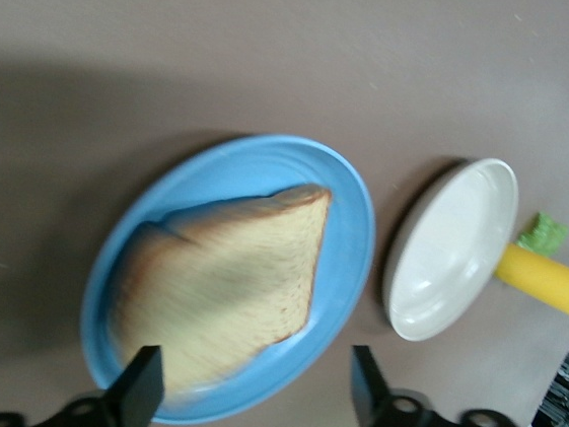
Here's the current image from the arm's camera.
Q1. Tell me the distance from the camera to the bread at (223, 287). Answer in a sentence.
A1. It's 8.7 in away.

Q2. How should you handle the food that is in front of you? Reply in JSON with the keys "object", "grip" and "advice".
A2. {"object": "slice of bread", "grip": "gentle", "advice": "Pinch it lightly by an edge and lift slowly so it does not squash or tear."}

Q3. What's the distance between the point at (321, 126) and the plate at (346, 259)? Answer in a sentence.
A3. It's about 4.1 in.

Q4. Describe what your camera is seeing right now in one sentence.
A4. A slice of bread sits on a blue plate beside a white dish, with a yellow object and something green at the right edge and my dark gripper fingers at the bottom.

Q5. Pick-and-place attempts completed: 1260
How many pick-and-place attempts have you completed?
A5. I have completed 1260 pick-and-place attempts.

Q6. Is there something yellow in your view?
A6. Yes, there is a yellow object at the right side of the view.

